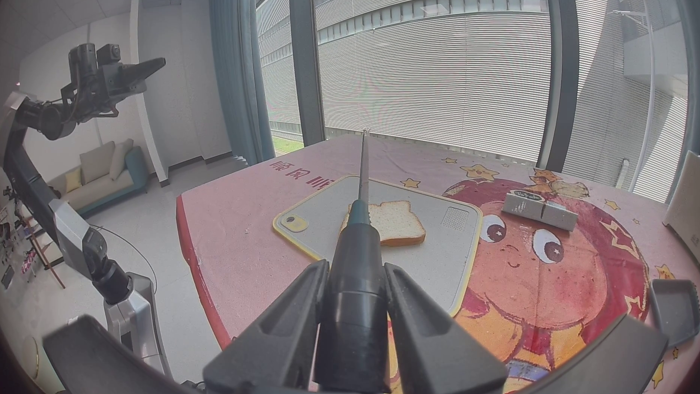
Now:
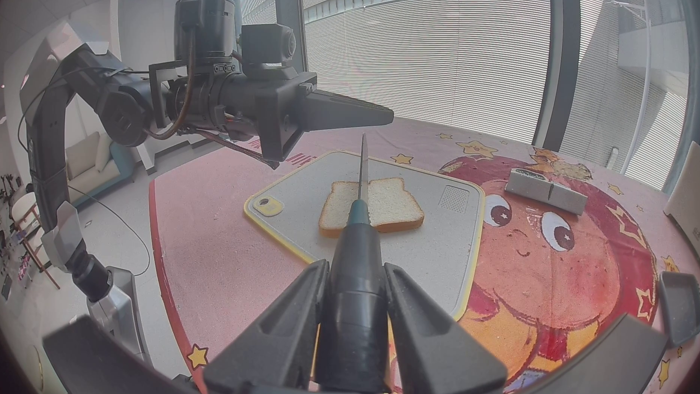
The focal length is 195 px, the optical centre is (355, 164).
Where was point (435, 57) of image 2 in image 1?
[442, 82]
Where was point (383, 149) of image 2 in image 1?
[394, 174]
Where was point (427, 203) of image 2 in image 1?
[430, 222]
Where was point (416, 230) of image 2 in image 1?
[419, 245]
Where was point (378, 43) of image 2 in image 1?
[388, 69]
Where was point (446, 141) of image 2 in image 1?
[451, 165]
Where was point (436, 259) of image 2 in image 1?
[437, 268]
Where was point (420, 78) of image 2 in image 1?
[428, 102]
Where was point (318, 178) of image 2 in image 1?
[337, 199]
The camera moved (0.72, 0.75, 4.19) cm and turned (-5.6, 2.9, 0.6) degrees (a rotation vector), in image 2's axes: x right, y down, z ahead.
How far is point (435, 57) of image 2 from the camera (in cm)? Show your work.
In image 1: (442, 82)
Lens distortion: too large to triangulate
Depth by eye: about 76.1 cm
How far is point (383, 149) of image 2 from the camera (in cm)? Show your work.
In image 1: (394, 174)
Lens distortion: small
Without the rotation = (394, 174) rotated by (5.6, -2.9, -0.6) degrees = (384, 155)
Disparity in y = 155 - 149 = 6 px, too small to triangulate
Depth by eye: about 35.5 cm
